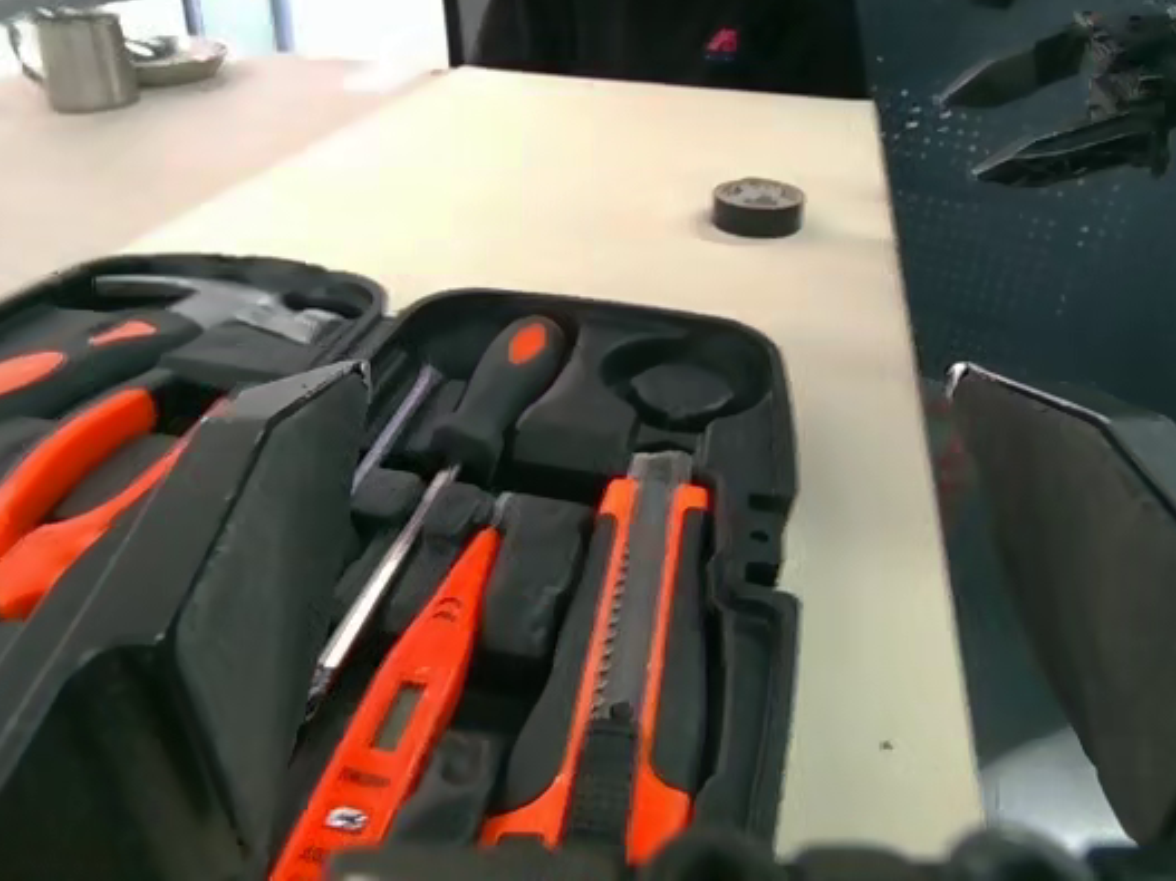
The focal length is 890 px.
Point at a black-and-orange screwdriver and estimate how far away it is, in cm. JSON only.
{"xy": [605, 759], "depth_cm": 17.4}
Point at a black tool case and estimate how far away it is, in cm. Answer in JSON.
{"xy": [119, 734], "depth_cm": 6.0}
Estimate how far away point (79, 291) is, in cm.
34.8
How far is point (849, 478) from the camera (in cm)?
29.2
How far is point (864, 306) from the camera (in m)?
0.407
